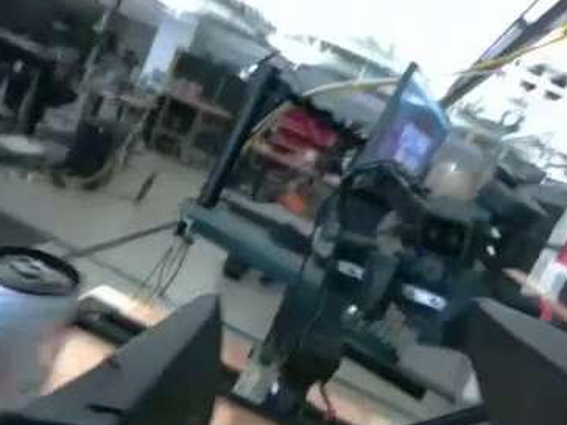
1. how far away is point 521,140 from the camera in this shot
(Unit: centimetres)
442.1 cm
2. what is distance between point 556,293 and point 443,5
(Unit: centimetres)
251.8 cm
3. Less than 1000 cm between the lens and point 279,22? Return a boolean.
true
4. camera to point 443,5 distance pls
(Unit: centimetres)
411.0 cm
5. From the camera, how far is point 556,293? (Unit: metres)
2.849 m
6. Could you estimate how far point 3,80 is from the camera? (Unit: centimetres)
459.4 cm
